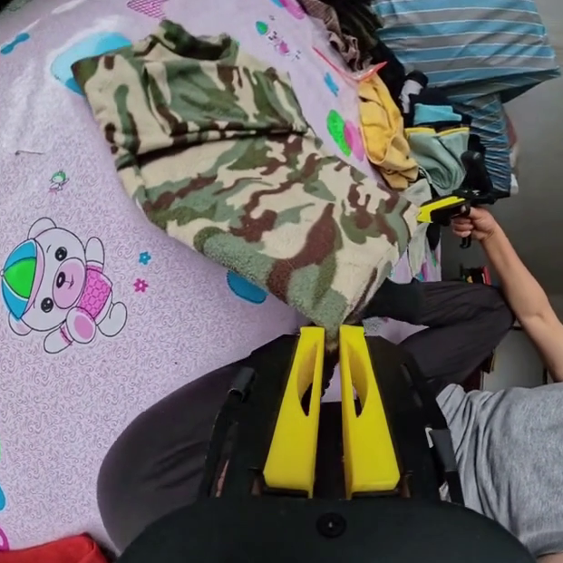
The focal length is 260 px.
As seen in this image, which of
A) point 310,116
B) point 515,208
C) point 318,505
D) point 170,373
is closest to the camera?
point 318,505

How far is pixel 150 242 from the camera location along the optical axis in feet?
1.004

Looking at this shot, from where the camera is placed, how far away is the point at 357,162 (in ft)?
2.539

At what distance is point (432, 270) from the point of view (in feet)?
4.745

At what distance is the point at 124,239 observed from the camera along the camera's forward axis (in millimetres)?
282

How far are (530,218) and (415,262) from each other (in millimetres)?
2645

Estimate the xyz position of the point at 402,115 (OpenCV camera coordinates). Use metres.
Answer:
(0.534, -0.831, 1.020)

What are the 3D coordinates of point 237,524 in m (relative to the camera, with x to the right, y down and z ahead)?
(-0.013, 0.051, 0.039)

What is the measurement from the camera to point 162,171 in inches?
11.44

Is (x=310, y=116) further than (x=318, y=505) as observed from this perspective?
Yes

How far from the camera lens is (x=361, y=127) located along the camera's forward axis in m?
0.851

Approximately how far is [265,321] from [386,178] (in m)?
0.805

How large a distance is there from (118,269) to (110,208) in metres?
0.075

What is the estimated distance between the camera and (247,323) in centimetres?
39.9

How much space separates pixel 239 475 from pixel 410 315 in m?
0.523

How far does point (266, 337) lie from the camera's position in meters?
0.421

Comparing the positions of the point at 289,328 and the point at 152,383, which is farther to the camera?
the point at 289,328

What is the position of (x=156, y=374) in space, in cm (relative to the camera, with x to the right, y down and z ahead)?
(-15.8, 10.7, 28.4)

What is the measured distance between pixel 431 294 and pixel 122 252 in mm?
560

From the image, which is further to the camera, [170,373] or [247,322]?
[247,322]

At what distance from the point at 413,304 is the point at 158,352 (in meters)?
0.481

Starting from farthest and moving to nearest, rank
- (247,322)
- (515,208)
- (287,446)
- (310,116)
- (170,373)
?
1. (515,208)
2. (310,116)
3. (247,322)
4. (170,373)
5. (287,446)

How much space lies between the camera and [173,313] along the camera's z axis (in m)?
0.315
